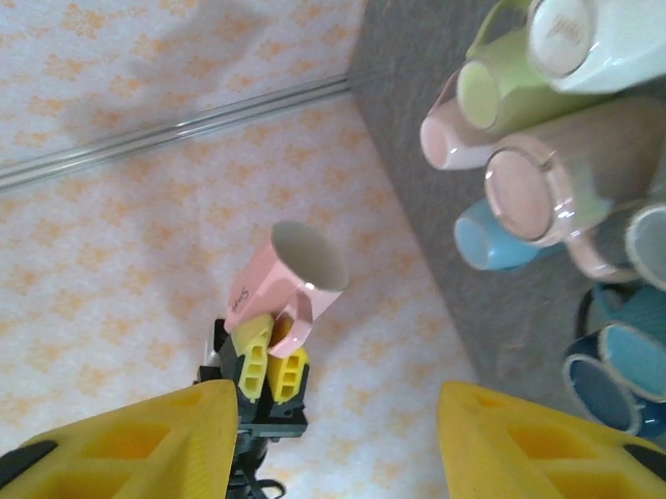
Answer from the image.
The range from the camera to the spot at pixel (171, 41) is 60.7 centimetres.
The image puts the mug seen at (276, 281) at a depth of 32.4 centimetres.
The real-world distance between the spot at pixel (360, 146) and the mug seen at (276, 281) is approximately 61.5 centimetres.
